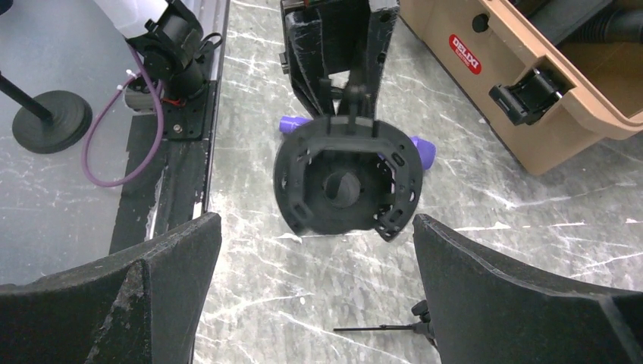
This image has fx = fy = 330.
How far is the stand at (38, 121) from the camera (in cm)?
53.6
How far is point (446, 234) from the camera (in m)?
0.112
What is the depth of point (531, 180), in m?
0.498
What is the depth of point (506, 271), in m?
0.081
